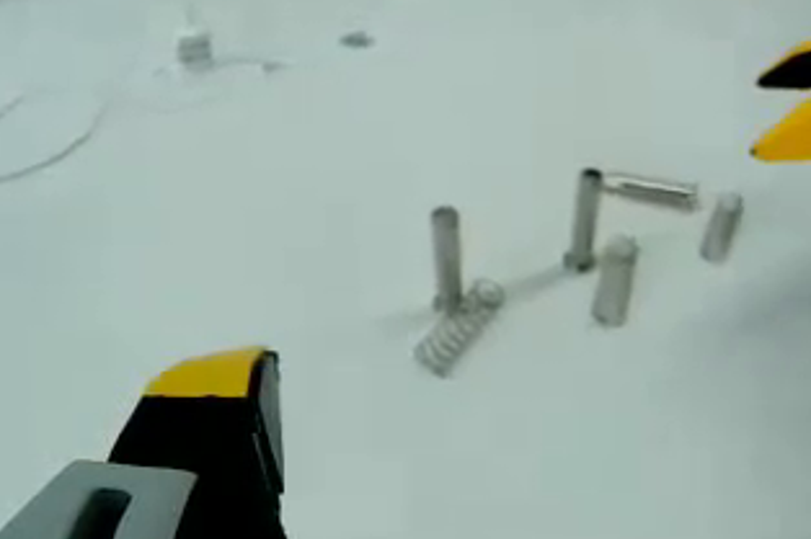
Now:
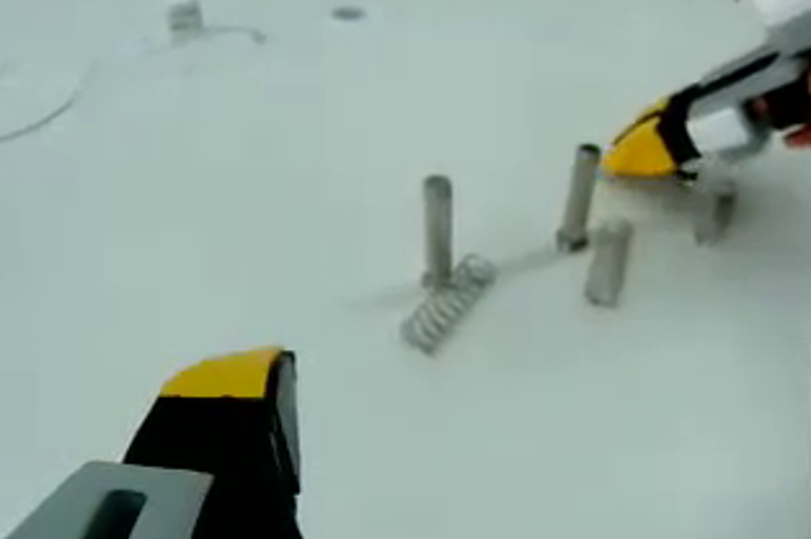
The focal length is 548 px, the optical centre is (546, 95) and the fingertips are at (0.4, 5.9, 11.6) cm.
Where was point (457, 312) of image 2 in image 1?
[467, 335]
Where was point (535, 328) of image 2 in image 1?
[546, 348]
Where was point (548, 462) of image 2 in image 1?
[558, 477]
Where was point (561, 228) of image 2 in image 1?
[568, 250]
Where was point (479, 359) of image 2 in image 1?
[490, 380]
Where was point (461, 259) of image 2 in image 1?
[471, 283]
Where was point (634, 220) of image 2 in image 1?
[639, 239]
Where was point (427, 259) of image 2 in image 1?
[437, 283]
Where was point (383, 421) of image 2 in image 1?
[396, 440]
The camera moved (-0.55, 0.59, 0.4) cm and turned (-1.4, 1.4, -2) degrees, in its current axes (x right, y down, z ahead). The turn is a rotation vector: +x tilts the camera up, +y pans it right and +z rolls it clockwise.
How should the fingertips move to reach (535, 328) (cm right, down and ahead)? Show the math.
Match in image 1: (546, 348)
Lens distortion: too large to triangulate
Estimated depth ≈ 22.4 cm
Right of the camera ≈ -0.5 cm
Down from the camera ≈ 10.2 cm
Offset = (right, down, depth) - fingertips = (-0.5, 10.2, 22.4) - (0.4, 5.9, 11.6) = (-0.9, 4.3, 10.8) cm
Between the fingers? no
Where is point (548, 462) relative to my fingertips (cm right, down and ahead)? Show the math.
Match in image 1: (558, 477)
Lens distortion: too large to triangulate
Estimated depth ≈ 16.6 cm
Right of the camera ≈ 0.1 cm
Down from the camera ≈ 13.3 cm
Offset = (right, down, depth) - fingertips = (0.1, 13.3, 16.6) - (0.4, 5.9, 11.6) = (-0.3, 7.4, 5.0) cm
Between the fingers? no
